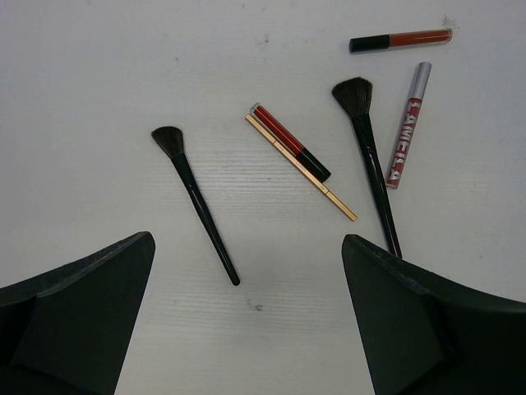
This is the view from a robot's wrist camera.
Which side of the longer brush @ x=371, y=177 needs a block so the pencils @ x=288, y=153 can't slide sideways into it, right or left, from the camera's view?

left

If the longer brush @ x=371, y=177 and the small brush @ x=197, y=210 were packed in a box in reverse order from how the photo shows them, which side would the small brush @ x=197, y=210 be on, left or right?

right

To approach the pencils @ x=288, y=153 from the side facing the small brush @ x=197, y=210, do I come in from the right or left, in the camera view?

left

